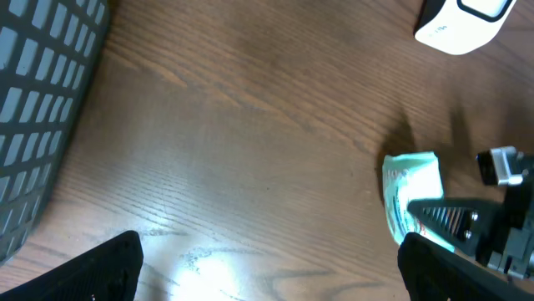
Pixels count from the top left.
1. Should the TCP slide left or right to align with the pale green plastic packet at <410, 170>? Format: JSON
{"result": "right"}
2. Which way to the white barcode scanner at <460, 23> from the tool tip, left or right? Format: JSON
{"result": "right"}
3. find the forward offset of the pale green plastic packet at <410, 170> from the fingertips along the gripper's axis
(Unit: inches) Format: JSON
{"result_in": 8.7}
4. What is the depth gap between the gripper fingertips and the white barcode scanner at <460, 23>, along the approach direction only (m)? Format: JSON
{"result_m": 0.319}
